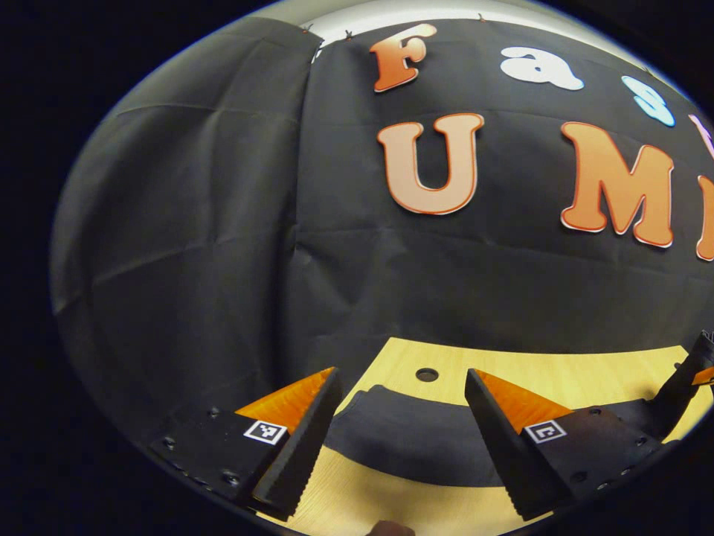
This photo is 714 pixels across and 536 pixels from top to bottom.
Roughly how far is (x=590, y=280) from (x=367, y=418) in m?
0.638

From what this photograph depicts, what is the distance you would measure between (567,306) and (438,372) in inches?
15.58

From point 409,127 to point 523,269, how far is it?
1.884 ft

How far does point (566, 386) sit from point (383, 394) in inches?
17.68

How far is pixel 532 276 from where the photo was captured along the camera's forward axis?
0.482 meters

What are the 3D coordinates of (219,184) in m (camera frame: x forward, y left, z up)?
(0.538, 0.390, 0.254)

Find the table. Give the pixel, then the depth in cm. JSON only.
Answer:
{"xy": [581, 380], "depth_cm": 32.1}

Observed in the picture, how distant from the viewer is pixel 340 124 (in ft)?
2.220

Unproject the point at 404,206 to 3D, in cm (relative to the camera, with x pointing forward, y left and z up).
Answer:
(68.6, -13.7, 21.1)

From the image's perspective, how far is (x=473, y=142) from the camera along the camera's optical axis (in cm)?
49.3

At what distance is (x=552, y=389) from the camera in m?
0.341

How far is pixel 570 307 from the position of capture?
1.373ft

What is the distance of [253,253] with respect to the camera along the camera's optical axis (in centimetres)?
63.4

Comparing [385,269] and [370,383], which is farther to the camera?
[385,269]

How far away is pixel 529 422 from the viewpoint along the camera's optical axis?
60mm

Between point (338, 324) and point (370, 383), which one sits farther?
point (338, 324)

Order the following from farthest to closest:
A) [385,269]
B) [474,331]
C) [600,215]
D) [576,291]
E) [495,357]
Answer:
[385,269] → [474,331] → [495,357] → [576,291] → [600,215]

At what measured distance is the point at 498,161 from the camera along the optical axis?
1.538ft
